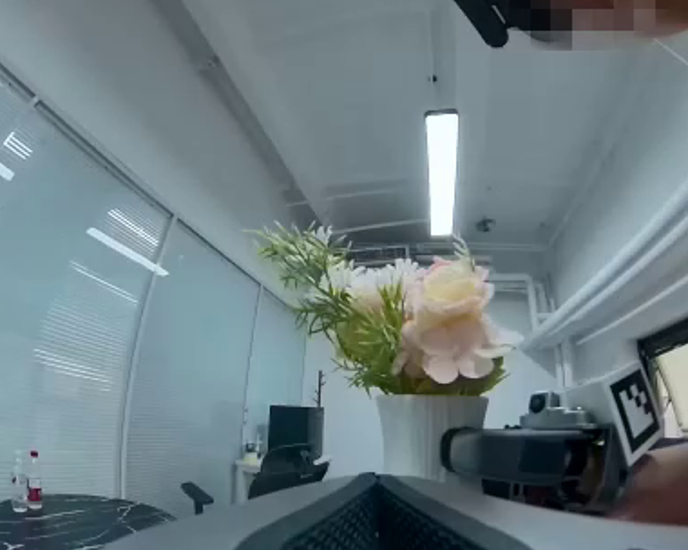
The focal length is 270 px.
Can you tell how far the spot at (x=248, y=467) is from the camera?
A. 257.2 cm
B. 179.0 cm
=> B.
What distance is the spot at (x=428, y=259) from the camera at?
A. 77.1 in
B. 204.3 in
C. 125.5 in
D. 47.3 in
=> C.
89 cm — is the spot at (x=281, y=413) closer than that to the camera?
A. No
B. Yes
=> A.
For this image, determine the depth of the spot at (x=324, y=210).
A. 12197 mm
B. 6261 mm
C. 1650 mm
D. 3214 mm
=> D.
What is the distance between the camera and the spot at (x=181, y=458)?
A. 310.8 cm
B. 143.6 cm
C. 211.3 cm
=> B.
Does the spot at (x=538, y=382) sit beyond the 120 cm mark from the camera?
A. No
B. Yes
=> B.
